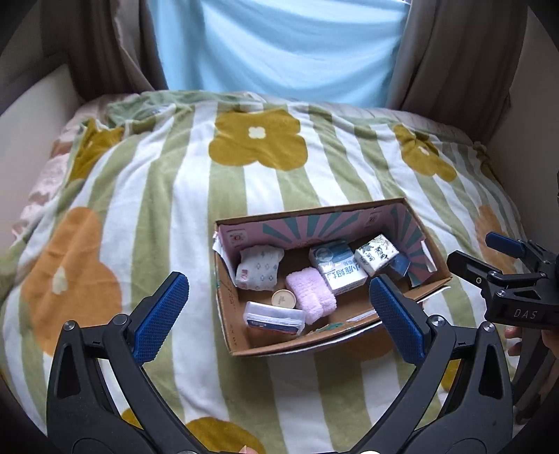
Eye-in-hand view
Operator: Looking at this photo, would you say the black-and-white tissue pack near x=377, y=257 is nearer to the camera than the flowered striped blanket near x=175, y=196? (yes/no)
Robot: yes
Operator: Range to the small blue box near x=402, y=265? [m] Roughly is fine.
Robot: 0.31 metres
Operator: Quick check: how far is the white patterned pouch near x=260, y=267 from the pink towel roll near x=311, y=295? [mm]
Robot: 81 millimetres
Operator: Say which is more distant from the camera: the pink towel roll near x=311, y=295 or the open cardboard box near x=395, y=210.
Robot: the open cardboard box
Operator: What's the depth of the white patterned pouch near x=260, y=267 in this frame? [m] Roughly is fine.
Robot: 0.30 metres
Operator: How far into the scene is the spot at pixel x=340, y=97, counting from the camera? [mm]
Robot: 909 millimetres
